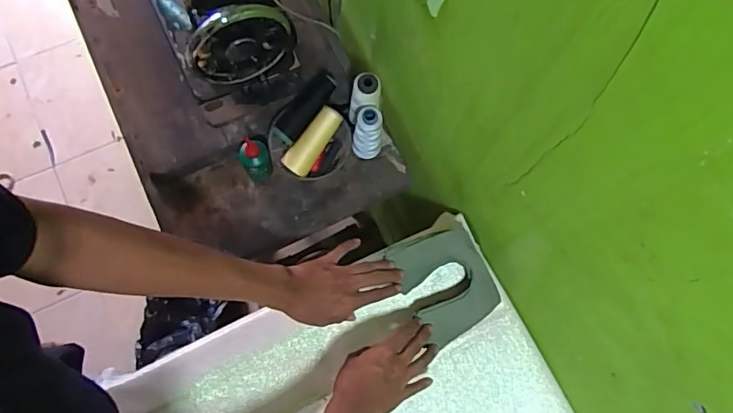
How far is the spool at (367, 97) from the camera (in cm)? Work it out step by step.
Edge pixels: (358, 74), (354, 123)
Actual span ≈ 7.7 cm
Span in the image = √((358 - 354)² + (123 - 74)²) = 49 px
Focal length ≈ 500 px
Distance = focal length × actual span / span in the image = 500 × 7.7 / 49 = 78.6 cm
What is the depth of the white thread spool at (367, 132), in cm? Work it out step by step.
Edge pixels: (369, 106), (367, 160)
Actual span ≈ 8.3 cm
Span in the image = √((369 - 367)² + (160 - 106)²) = 54 px
Distance = focal length × actual span / span in the image = 500 × 8.3 / 54 = 76.9 cm
